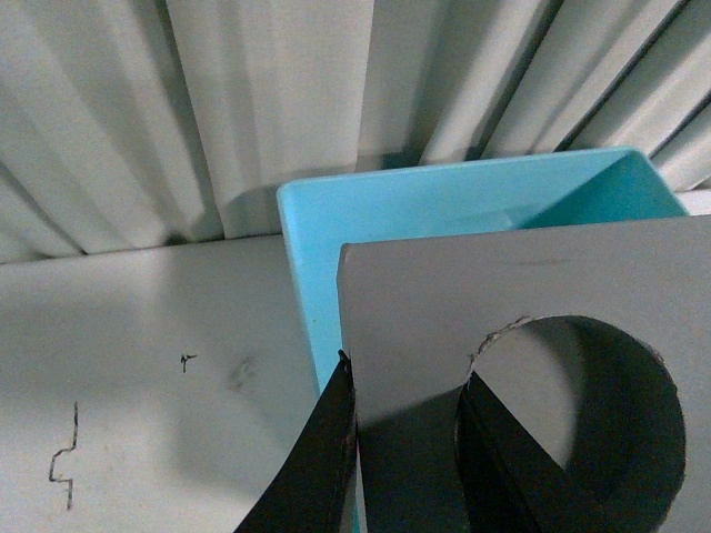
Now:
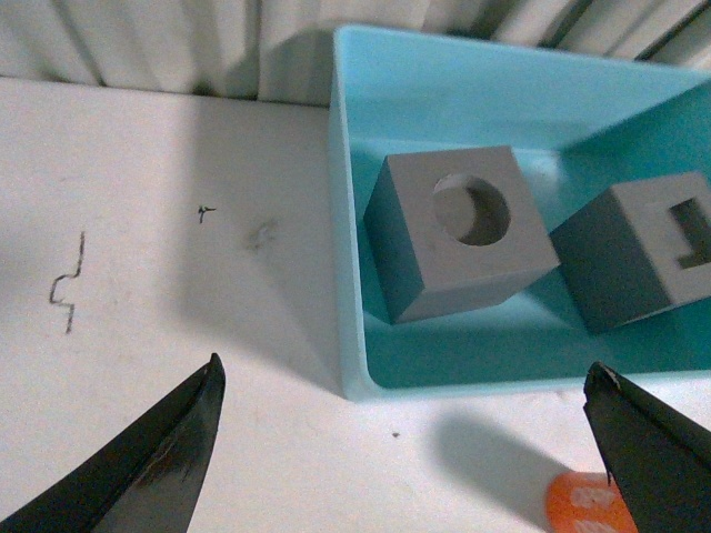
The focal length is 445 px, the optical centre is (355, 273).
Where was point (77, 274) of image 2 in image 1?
[73, 447]
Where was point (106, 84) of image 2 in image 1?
[87, 253]
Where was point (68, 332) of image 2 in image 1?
[69, 509]
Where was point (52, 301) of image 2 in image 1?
[52, 479]
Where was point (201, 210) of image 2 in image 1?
[183, 359]
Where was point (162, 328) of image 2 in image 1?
[159, 486]
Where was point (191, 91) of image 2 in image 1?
[164, 243]
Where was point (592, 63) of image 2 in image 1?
[518, 162]
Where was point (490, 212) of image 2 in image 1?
hidden
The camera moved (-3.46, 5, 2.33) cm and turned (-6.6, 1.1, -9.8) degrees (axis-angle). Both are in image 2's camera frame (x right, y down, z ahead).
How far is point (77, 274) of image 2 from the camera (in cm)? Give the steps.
Match in image 1: (73, 447)
Lens distortion: small
With the camera's turn undone = (73, 447) rotated by (6.6, -1.1, 9.8) degrees = (49, 343)
Shift in y = 343 - 274 = 69 px
Pixels from centre = 343 - 273 = 70 px
Depth = (focal length * move down - pixels from centre * move ahead) / shift = (445 * 5 - 70 * 2.33) / 69 = (2225 - 163.1) / 69 = 2061.9 / 69 = 29.9 cm
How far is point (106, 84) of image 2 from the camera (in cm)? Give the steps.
Match in image 1: (87, 253)
Lens distortion: small
With the camera's turn undone = (87, 253) rotated by (6.6, -1.1, 9.8) degrees = (82, 153)
Shift in y = 153 - 84 = 69 px
Pixels from centre = 153 - 273 = -120 px
Depth = (focal length * move down - pixels from centre * move ahead) / shift = (445 * 5 - (-120) * 2.33) / 69 = (2225 - (-279.6)) / 69 = 2504.6 / 69 = 36.3 cm
